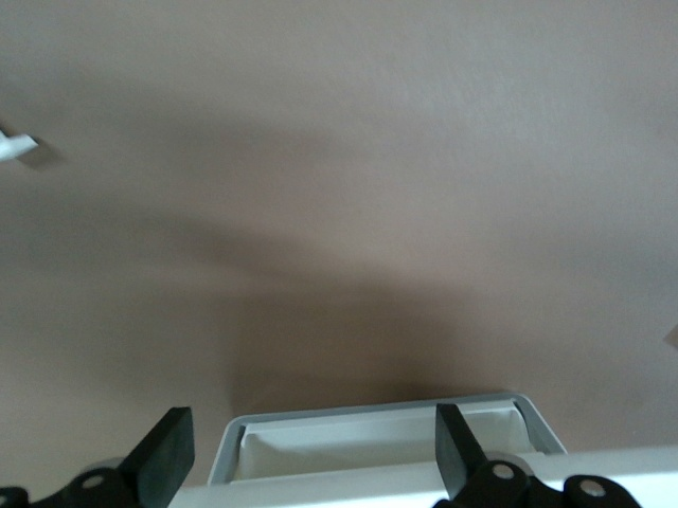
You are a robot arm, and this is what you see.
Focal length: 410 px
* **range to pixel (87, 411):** 38 centimetres.
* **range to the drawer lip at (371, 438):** 38 centimetres.
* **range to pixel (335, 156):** 31 centimetres.
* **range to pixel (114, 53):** 28 centimetres.
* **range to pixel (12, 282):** 33 centimetres.
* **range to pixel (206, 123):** 30 centimetres.
